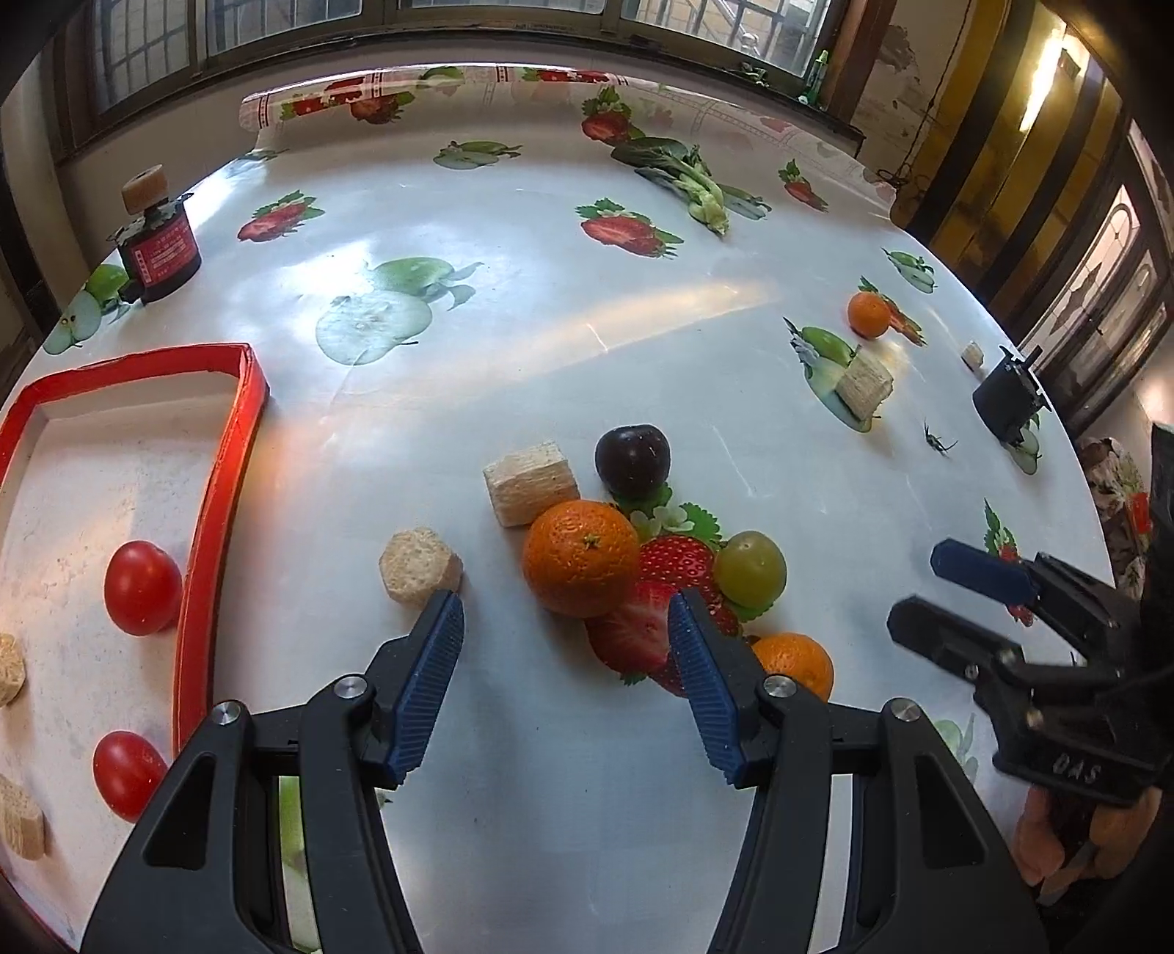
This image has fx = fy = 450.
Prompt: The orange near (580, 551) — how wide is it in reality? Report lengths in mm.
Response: 34 millimetres

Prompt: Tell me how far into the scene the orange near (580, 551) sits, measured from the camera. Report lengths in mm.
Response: 125 millimetres

